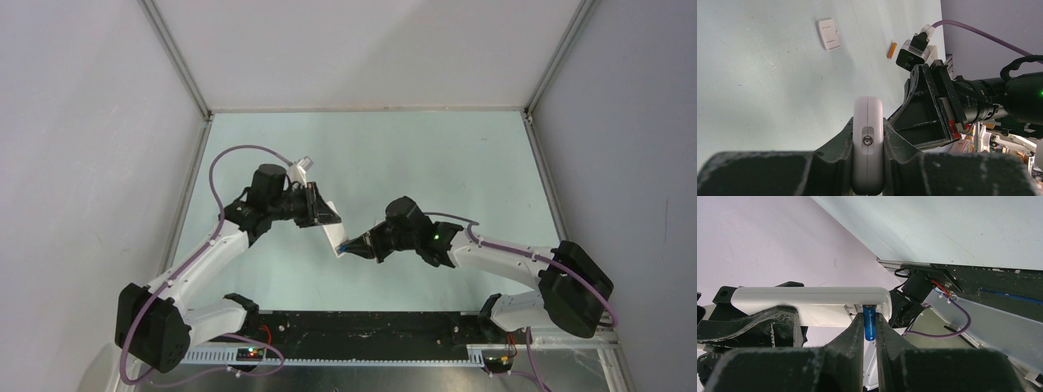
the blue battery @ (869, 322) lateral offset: Left by 0.1 cm
